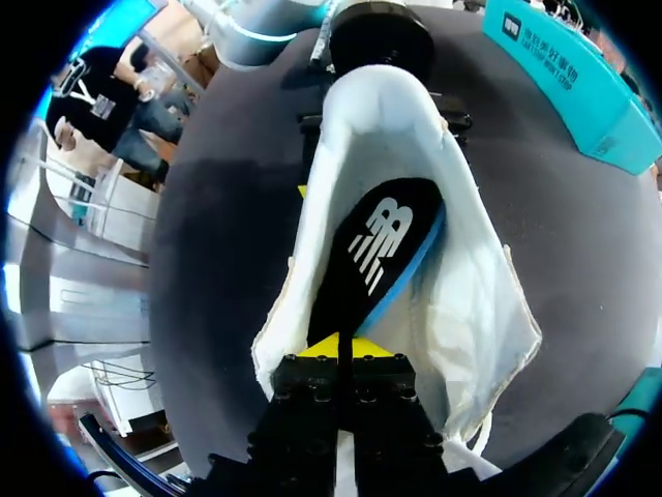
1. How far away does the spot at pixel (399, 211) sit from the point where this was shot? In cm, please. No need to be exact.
12cm.
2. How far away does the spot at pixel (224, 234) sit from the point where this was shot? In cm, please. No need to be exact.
21cm.
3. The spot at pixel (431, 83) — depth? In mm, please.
192mm.
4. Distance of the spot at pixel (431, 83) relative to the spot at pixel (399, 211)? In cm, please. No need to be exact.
21cm.
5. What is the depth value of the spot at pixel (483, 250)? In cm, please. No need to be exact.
9cm.
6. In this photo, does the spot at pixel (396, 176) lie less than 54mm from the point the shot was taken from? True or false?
False.
